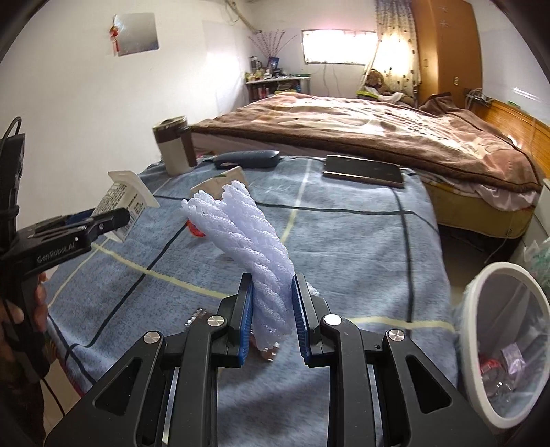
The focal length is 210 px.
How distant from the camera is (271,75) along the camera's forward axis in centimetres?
212.3

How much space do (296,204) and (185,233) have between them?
0.559ft

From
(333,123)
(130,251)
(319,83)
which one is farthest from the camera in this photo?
(319,83)

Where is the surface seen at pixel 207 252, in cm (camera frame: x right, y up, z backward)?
(-7.9, -3.1, -25.9)

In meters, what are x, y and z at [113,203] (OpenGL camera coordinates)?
(-0.155, 0.025, -0.168)

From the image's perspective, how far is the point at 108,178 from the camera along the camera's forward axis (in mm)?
1055

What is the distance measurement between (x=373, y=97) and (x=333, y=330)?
2.584 meters

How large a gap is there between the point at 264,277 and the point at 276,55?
3.076 m

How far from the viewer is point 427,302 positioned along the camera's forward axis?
0.159 meters

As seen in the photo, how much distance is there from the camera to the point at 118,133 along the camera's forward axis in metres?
1.027

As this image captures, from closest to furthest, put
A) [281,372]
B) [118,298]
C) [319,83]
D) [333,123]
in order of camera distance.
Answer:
[281,372], [118,298], [333,123], [319,83]

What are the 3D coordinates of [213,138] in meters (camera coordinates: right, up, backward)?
(-0.217, 0.348, -0.751)

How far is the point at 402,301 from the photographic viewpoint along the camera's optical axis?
0.169 m

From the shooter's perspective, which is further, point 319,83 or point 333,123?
point 319,83

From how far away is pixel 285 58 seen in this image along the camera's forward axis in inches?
83.77

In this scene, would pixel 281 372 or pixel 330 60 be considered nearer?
pixel 281 372

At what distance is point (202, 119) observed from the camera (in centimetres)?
173.6

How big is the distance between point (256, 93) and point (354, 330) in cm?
284.1

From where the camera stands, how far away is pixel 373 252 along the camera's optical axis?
0.727ft

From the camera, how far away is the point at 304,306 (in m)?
0.087

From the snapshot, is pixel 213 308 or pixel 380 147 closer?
pixel 213 308

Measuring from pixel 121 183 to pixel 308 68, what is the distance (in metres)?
2.900

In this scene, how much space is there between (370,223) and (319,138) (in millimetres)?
509
